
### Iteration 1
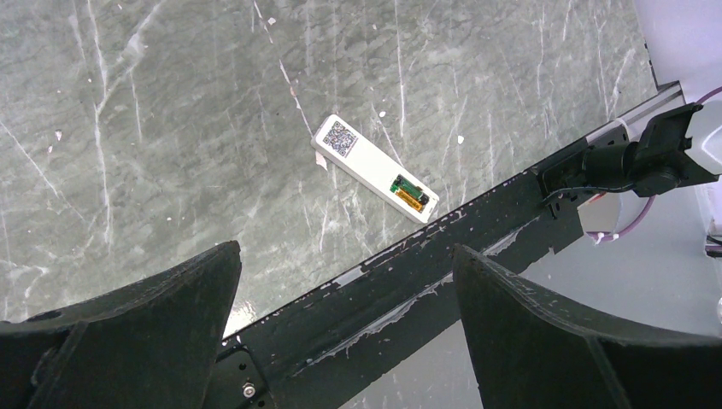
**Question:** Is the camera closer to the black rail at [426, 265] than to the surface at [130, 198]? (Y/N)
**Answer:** N

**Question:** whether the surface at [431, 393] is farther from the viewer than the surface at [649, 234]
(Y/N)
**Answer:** N

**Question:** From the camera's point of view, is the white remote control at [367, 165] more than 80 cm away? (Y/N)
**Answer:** N

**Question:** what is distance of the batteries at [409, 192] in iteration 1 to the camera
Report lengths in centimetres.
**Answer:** 38.9

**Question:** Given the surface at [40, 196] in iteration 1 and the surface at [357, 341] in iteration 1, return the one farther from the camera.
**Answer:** surface at [357, 341] in iteration 1


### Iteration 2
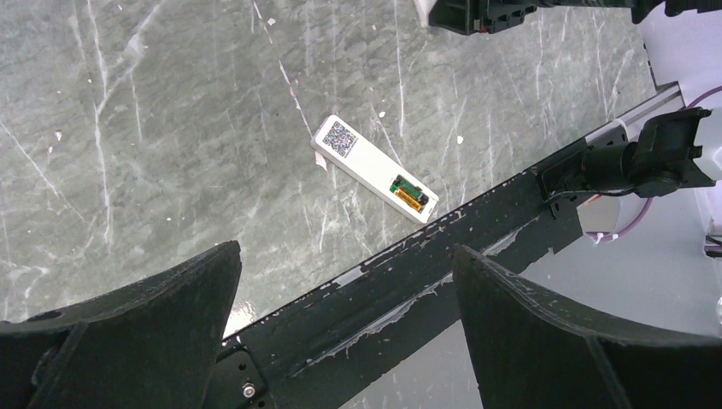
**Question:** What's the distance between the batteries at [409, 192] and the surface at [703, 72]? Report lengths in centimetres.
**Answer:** 59.2

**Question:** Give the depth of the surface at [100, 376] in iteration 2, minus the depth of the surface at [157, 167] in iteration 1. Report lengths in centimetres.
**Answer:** -24.1


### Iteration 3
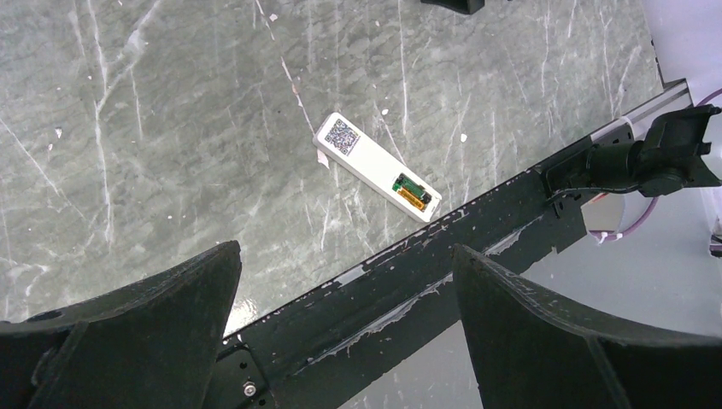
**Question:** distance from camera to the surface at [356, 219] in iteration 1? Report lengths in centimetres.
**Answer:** 38.5

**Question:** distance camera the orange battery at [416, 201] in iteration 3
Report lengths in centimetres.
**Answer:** 38.9

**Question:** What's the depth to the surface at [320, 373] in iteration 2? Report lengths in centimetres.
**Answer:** 36.0

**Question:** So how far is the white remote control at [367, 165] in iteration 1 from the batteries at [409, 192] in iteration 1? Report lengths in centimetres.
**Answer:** 5.5

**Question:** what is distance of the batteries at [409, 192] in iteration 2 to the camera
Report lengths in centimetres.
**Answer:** 39.0

